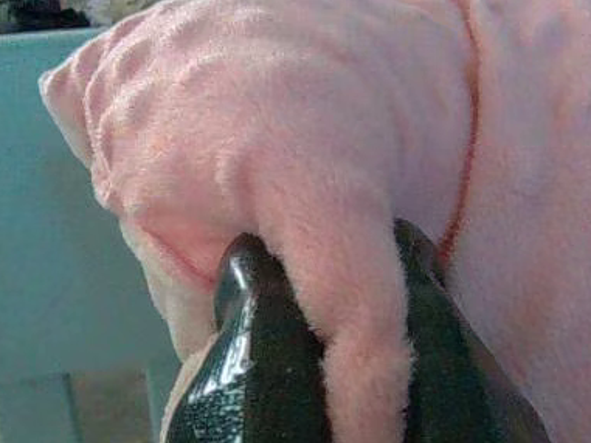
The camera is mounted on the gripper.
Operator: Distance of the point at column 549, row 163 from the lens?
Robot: 10.7 centimeters.
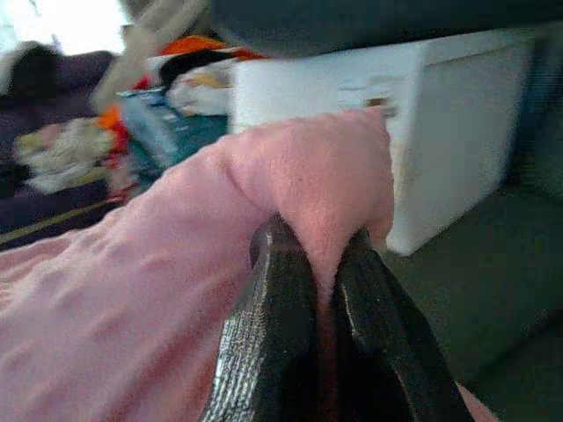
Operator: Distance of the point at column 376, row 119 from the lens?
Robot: 13.4 centimeters.
